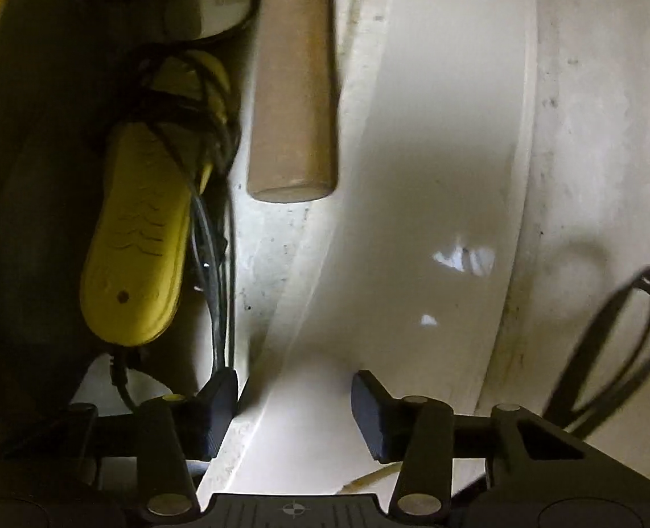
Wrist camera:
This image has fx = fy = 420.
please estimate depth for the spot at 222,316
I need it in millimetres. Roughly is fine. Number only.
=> 191
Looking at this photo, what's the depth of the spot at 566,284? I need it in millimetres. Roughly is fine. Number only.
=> 256
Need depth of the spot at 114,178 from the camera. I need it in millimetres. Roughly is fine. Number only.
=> 171
